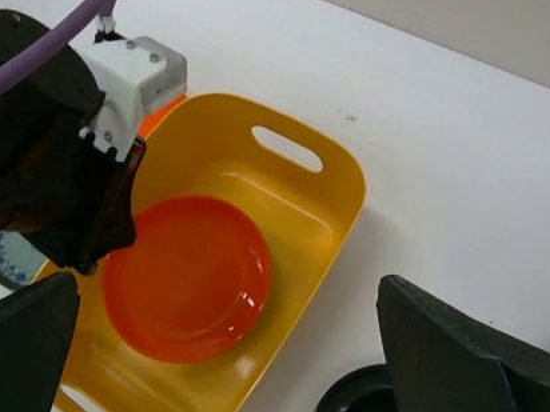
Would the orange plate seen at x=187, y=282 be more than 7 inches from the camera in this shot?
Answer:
Yes
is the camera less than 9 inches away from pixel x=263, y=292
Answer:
No
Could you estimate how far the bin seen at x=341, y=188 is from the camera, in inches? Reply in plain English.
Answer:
Around 19.8 inches.
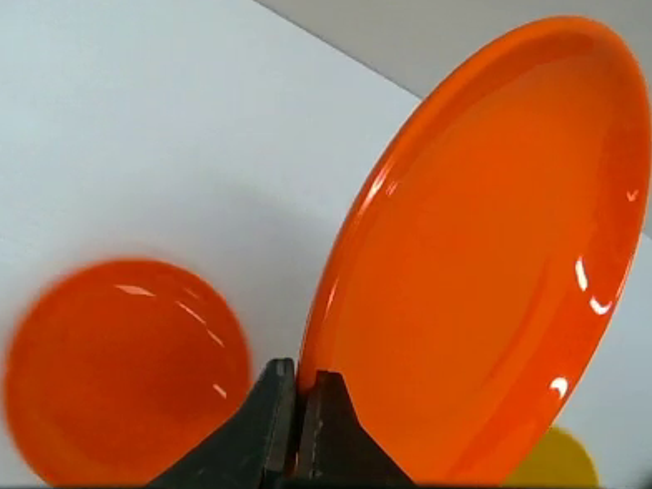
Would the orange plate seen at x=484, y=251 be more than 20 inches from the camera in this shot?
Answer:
No
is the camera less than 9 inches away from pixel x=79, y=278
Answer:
No
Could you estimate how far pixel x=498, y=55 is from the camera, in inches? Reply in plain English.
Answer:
Around 5.5 inches.
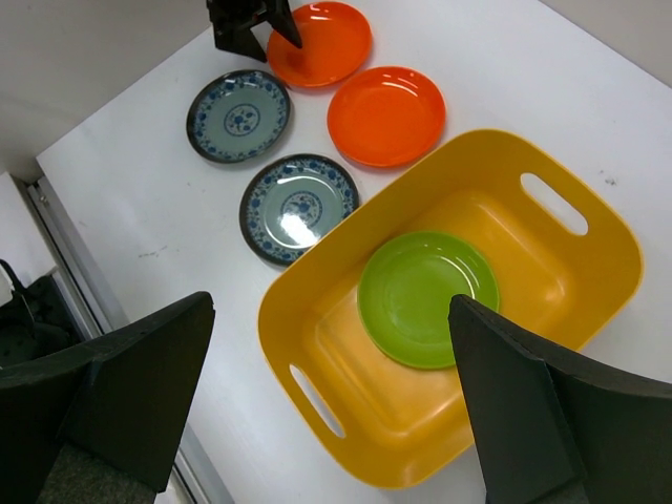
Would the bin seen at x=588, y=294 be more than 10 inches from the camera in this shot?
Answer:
Yes
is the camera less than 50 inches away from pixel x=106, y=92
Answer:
Yes
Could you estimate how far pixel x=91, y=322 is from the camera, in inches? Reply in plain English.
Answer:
Around 20.2 inches.
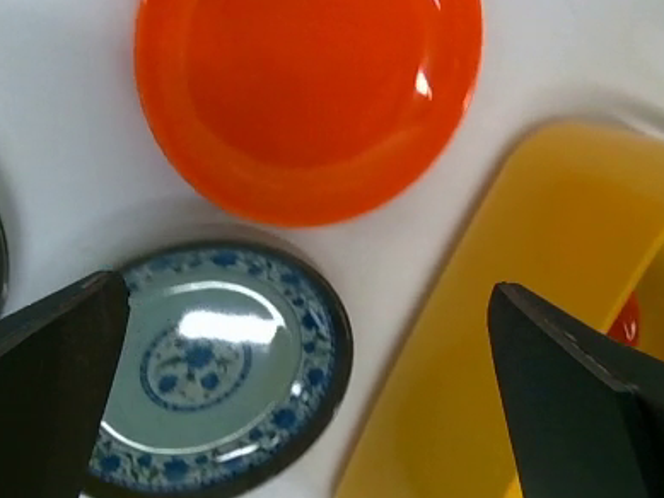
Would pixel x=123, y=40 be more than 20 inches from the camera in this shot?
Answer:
No
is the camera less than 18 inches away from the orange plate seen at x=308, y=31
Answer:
Yes
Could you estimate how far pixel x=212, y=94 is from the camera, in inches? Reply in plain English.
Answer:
Around 10.7 inches.
